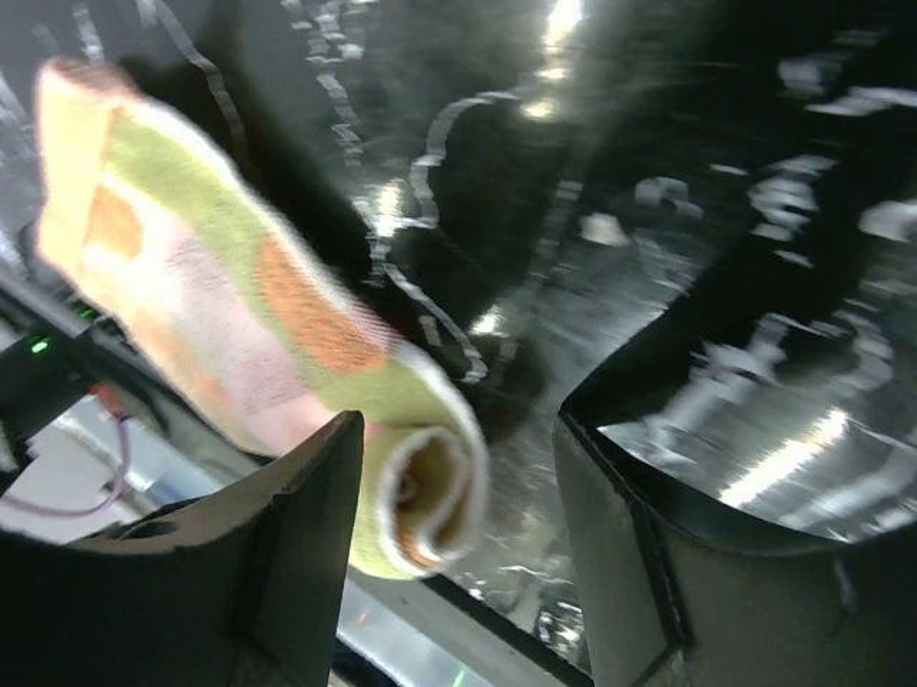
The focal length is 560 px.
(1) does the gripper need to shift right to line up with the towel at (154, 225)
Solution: No
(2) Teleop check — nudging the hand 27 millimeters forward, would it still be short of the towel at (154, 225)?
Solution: Yes
